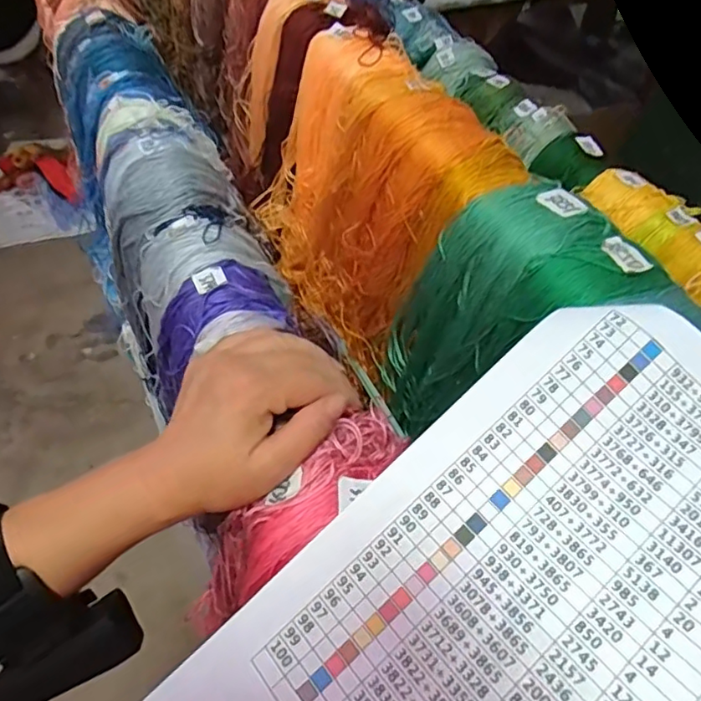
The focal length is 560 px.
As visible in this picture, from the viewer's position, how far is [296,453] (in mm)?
274

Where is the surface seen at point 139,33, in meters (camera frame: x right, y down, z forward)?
(-0.222, -0.333, 0.594)

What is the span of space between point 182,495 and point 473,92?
0.53 meters

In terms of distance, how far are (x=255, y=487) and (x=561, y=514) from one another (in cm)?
13.9

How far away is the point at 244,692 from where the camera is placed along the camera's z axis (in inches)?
8.65

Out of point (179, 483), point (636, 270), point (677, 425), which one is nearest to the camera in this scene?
point (677, 425)

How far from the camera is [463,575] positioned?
0.23 m

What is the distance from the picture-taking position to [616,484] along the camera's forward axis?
0.761 ft

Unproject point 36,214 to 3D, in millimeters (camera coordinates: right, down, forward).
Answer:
(-1121, -485, 2015)

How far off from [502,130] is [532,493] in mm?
461

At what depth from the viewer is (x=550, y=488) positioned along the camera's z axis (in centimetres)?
23.5

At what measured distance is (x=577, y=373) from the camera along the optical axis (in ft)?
0.80

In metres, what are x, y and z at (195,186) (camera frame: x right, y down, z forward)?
(-0.116, -0.123, 0.422)

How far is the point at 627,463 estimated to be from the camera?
0.769 feet

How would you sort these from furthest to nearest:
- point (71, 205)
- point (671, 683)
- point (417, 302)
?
point (71, 205) → point (417, 302) → point (671, 683)

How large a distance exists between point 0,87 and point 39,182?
652mm

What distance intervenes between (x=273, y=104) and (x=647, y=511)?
48.8 cm

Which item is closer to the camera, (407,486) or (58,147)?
(407,486)

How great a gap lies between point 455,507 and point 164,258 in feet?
0.87

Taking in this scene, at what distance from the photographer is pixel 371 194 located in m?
0.44

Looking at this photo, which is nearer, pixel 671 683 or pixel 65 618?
pixel 671 683

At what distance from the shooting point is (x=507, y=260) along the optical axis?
0.32m

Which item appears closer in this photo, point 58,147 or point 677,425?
point 677,425
